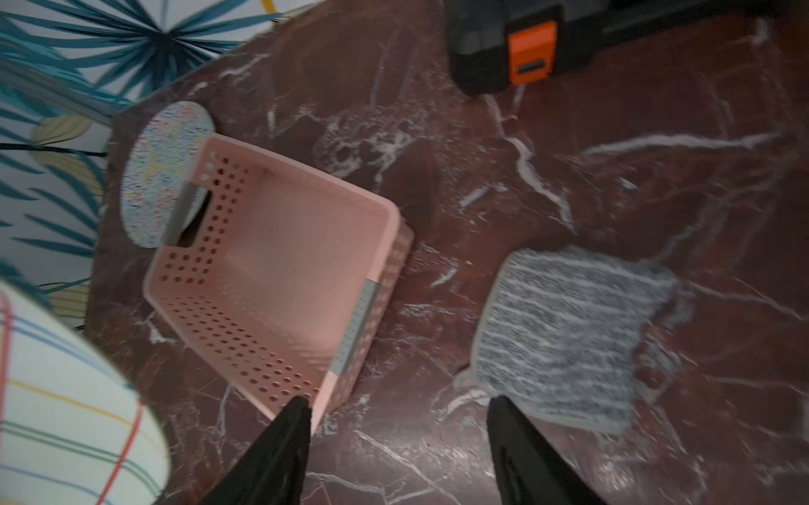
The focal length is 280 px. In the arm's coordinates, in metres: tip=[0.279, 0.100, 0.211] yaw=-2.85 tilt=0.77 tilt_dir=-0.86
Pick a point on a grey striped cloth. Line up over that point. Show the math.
Grey striped cloth: at (565, 331)
Going straight down, the gripper lands at: (471, 351)
Offset right in the picture ≈ 0.074 m
Offset up in the picture ≈ 0.020 m
Picture right, in the arm's axes = (cos(yaw), sin(yaw)) = (cos(-2.85), sin(-2.85)) = (-0.958, -0.287)
Picture up, in the arm's axes = (-sin(yaw), cos(yaw)) = (0.287, -0.958)
Move = offset right × picture right + offset up × picture up = 0.074 × (-0.958, -0.287) + 0.020 × (0.287, -0.958) = (-0.065, -0.040) m
Target = tip + move = (0.279, 0.100) + (-0.065, -0.040) = (0.214, 0.060) m
Distance to move = √((-0.065)² + (-0.040)²) = 0.076 m
Lined up before the move (within 0.02 m)? 0.076 ≥ 0.02, so no
